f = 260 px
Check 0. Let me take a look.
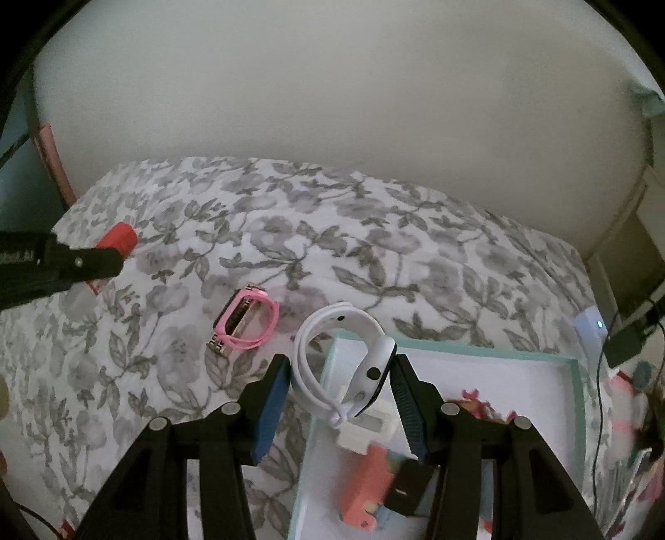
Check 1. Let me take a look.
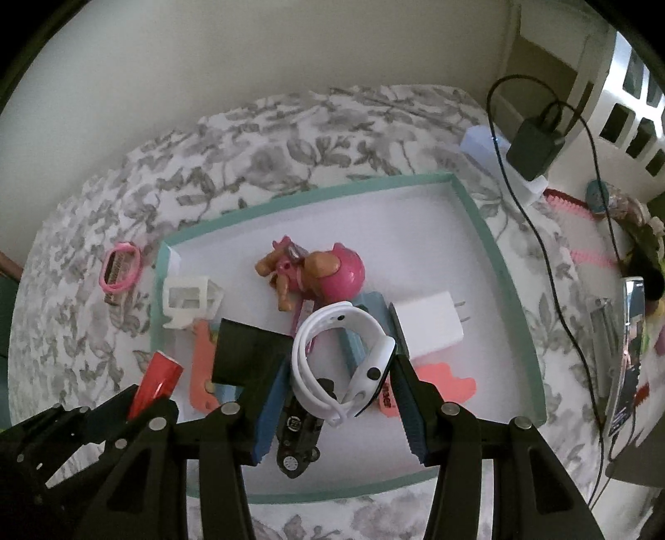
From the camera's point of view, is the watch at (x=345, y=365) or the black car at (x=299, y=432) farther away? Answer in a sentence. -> The watch sits farther back.
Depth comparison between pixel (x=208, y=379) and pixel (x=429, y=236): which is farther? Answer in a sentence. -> That would be pixel (x=429, y=236).
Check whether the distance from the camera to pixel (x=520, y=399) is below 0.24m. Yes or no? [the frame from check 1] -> Yes
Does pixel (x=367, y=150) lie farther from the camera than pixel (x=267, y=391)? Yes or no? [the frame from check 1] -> Yes
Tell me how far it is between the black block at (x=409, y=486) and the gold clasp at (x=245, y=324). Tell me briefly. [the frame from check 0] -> Just about 0.20m.
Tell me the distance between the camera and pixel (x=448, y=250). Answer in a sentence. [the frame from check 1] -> That's 0.21m.
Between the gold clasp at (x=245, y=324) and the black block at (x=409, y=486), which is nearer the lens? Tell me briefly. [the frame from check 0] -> Should be the black block.
